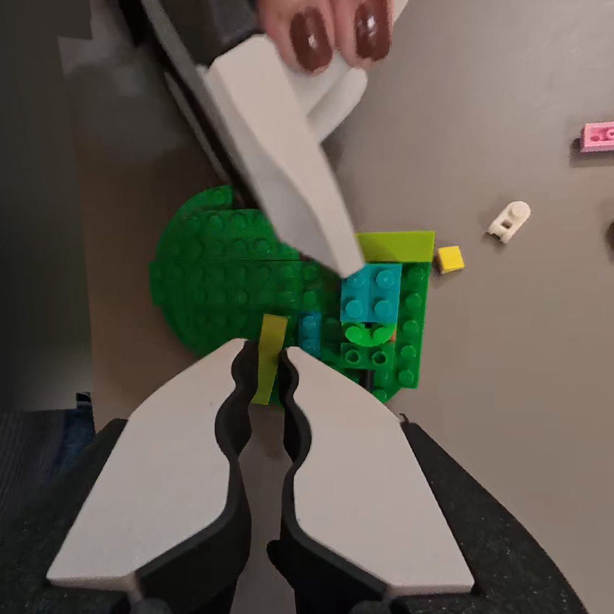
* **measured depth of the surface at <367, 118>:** 18.3 cm
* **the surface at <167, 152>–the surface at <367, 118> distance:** 8.2 cm
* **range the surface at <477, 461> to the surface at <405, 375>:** 4.3 cm
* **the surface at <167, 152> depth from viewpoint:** 18.9 cm
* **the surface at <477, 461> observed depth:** 14.6 cm
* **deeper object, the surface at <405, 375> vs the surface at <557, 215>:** The surface at <557, 215>
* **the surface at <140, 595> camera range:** 5.3 cm
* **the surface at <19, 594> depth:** 5.0 cm
